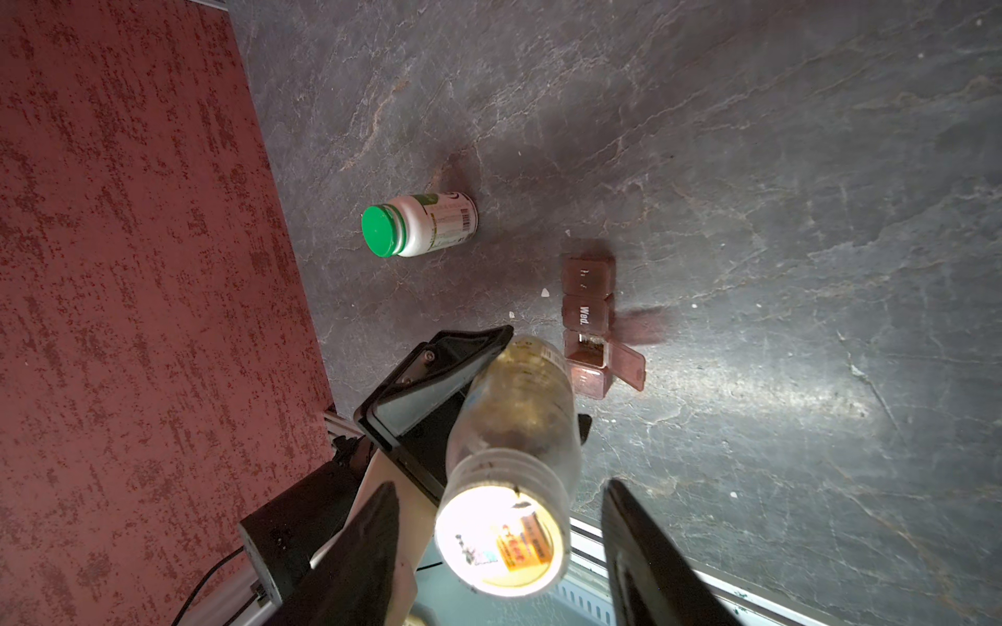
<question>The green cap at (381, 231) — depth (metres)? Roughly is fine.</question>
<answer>It's 0.29 metres away.</answer>
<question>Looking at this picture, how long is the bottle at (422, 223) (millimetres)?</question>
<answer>Best guess, 111 millimetres.</answer>
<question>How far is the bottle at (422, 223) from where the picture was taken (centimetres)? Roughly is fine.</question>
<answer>It's about 30 centimetres away.</answer>
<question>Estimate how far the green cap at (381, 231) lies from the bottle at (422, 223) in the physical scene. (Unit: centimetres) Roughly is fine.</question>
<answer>It's about 4 centimetres.</answer>
